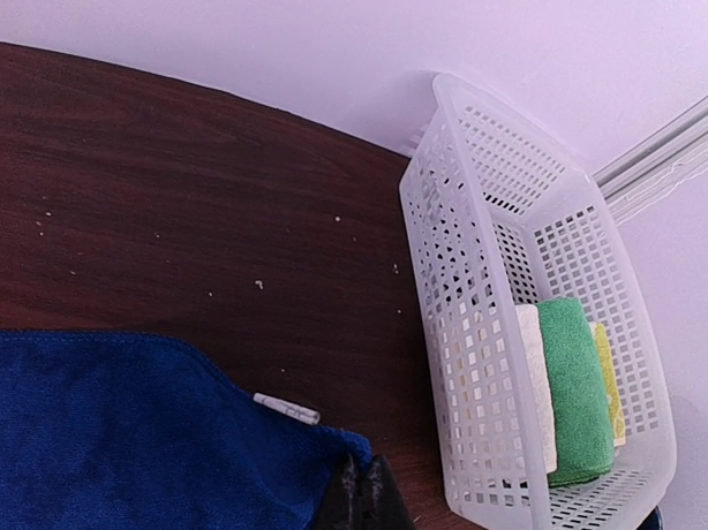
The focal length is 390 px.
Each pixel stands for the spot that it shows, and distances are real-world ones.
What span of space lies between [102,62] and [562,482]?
47.4 centimetres

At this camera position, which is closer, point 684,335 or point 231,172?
point 231,172

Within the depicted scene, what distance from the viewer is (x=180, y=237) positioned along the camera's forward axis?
21.8 centimetres

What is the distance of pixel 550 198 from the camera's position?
40.5cm

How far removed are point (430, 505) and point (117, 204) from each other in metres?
0.278

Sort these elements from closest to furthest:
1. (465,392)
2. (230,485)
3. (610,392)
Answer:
(230,485), (465,392), (610,392)

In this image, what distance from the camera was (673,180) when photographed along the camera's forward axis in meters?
0.344

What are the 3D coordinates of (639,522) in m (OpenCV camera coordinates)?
(0.197, 0.179, 0.179)

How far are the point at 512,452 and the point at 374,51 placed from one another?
0.284 m

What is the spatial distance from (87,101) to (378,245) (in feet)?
0.807

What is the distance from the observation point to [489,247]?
0.195 metres

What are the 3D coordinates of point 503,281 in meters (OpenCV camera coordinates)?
(0.075, 0.009, 0.188)

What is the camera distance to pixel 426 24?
24.9 cm

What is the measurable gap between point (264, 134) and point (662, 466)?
451 mm

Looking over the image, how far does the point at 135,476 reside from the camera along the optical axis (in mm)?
148

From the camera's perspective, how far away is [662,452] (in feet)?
0.837

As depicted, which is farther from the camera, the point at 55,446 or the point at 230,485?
the point at 230,485

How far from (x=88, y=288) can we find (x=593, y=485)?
1.266 feet

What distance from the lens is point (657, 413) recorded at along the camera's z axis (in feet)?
0.909

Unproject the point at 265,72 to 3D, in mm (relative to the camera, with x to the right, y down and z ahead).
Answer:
(-69, -151, 276)

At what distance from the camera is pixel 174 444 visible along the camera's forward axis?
165mm

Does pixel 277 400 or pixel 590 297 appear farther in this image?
pixel 590 297

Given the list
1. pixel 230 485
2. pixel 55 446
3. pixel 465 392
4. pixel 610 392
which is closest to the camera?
pixel 55 446
